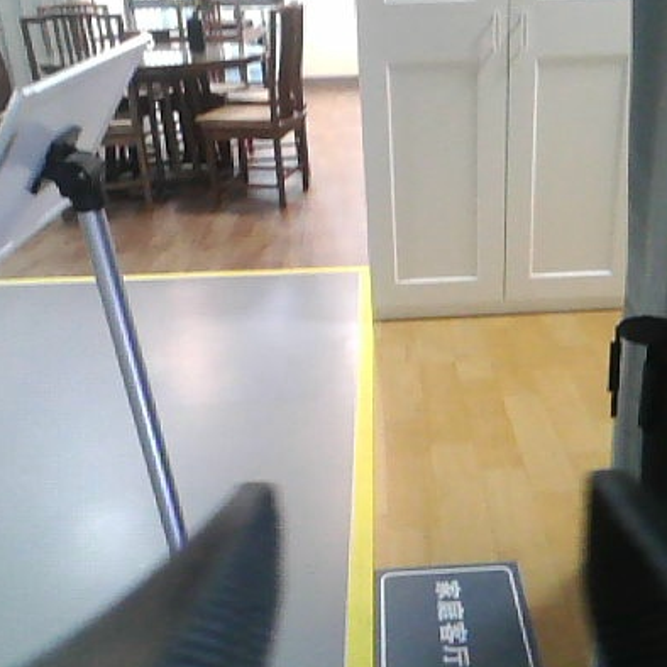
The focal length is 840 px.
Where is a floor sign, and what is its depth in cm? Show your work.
Position in the image: (463, 652)
Endpoints: (375, 661), (536, 653)
Span in pixels = √((536 − 375)² + (661 − 653)²) = 161 px
True span ≈ 29.5 cm
Distance = focal length × true span ÷ span in pixels = 840 × 29.5 ÷ 161 = 153.9 cm
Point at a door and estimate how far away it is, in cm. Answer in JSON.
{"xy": [569, 154], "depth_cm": 280.0}
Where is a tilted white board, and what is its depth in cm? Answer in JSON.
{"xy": [27, 161], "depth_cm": 71.5}
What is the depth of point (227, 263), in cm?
359.5
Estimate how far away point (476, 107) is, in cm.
271.6
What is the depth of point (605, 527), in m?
0.11
